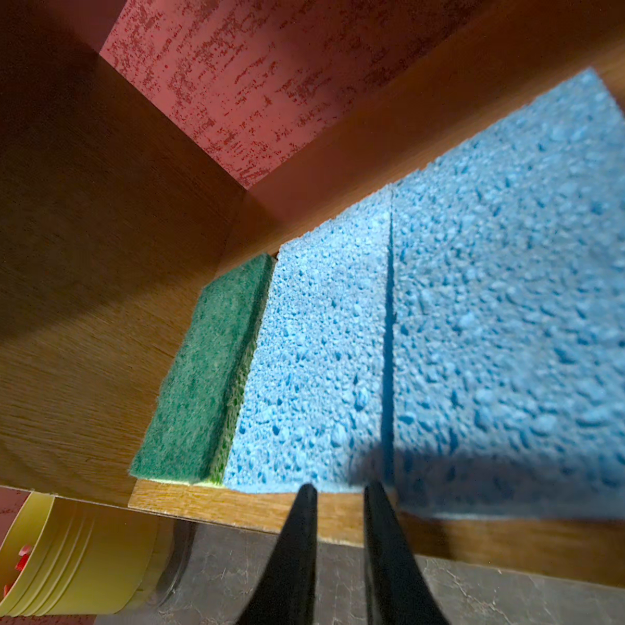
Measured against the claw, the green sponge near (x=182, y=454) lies left.
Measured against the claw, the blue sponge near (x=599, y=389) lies right.
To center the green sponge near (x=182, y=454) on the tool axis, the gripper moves 6.8 cm to the left and 4.3 cm down.
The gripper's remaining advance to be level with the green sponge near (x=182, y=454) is 5.4 cm.
